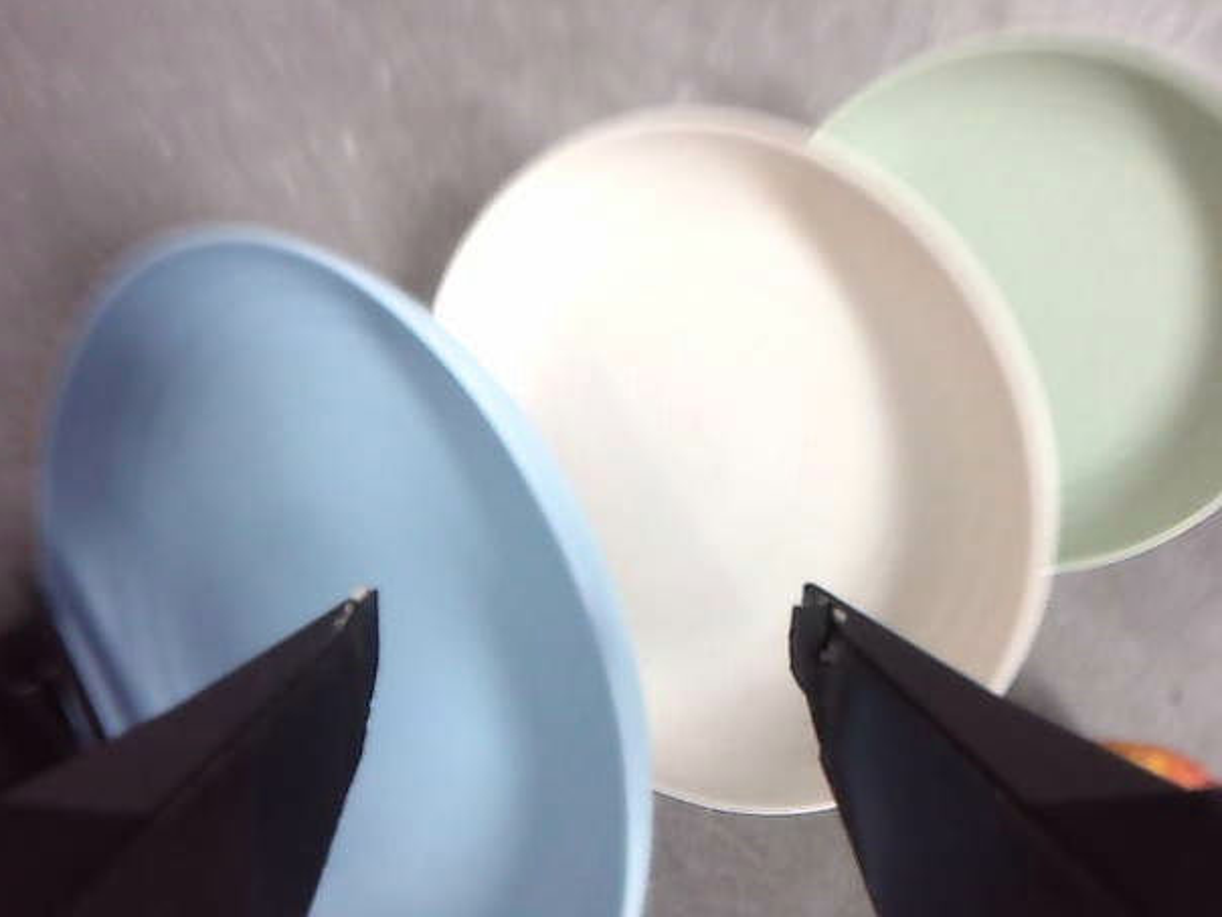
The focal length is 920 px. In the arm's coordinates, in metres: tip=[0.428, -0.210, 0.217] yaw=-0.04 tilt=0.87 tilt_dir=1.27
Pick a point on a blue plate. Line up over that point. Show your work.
Blue plate: at (276, 442)
Going straight down, the gripper lands at: (485, 711)
Error right in the picture ≈ -0.053 m
Error up in the picture ≈ 0.065 m
Picture right, in the arm's axes = (cos(yaw), sin(yaw)) = (cos(-0.04), sin(-0.04)) = (0.999, -0.040)
Picture up, in the arm's axes = (-sin(yaw), cos(yaw)) = (0.040, 0.999)
Move = error right × picture right + error up × picture up = -0.053 × (0.999, -0.040) + 0.065 × (0.040, 0.999) = (-0.050, 0.067) m
Goal = tip + move = (0.428, -0.210) + (-0.050, 0.067) = (0.378, -0.143) m
Distance to move = √((-0.050)² + 0.067²) = 0.084 m
Lined up before moving (within 0.02 m)? 0.084 ≥ 0.02, so no
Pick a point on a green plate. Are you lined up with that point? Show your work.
Green plate: at (1067, 152)
Going straight down, the gripper lands at: (485, 711)
Error right in the picture ≈ 0.205 m
Error up in the picture ≈ 0.209 m
Picture right, in the arm's axes = (cos(yaw), sin(yaw)) = (cos(-0.04), sin(-0.04)) = (0.999, -0.040)
Picture up, in the arm's axes = (-sin(yaw), cos(yaw)) = (0.040, 0.999)
Move = error right × picture right + error up × picture up = 0.205 × (0.999, -0.040) + 0.209 × (0.040, 0.999) = (0.213, 0.201) m
Goal = tip + move = (0.428, -0.210) + (0.213, 0.201) = (0.641, -0.009) m
Distance to move = √(0.213² + 0.201²) = 0.293 m
Lined up (within 0.02 m)? 0.293 ≥ 0.02, so no
